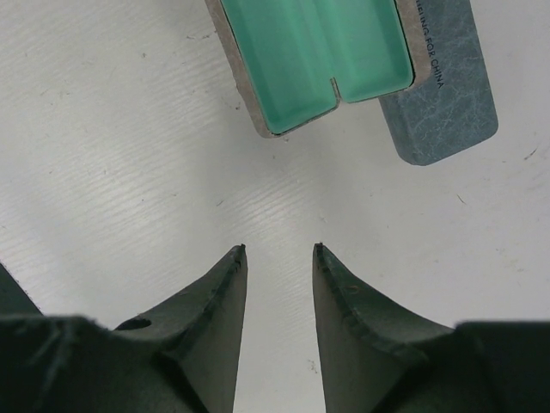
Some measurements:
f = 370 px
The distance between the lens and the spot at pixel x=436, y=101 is 0.245 metres.
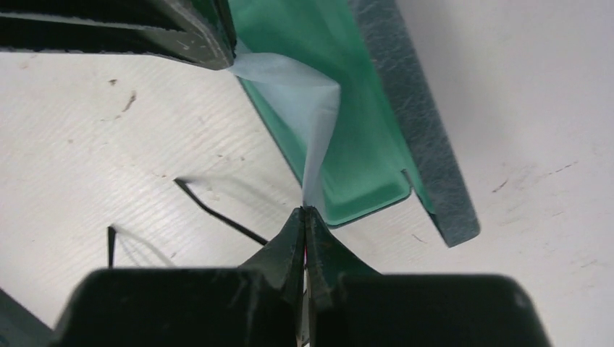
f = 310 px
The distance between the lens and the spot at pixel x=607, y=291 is 0.246 metres.
